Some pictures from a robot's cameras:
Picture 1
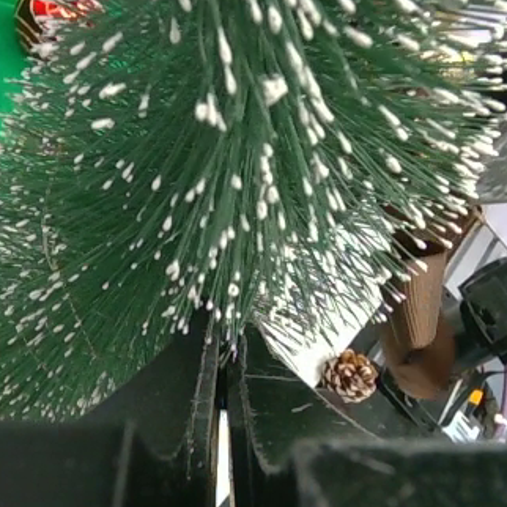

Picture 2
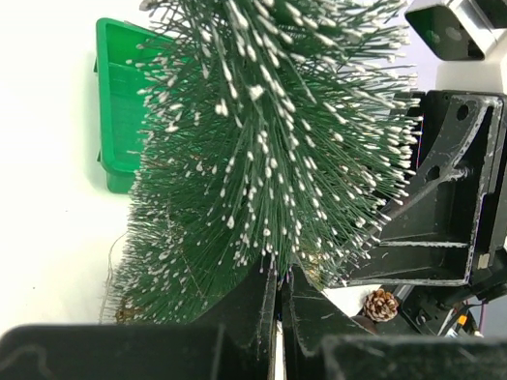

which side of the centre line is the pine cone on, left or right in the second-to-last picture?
right
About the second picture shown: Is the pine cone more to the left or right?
right
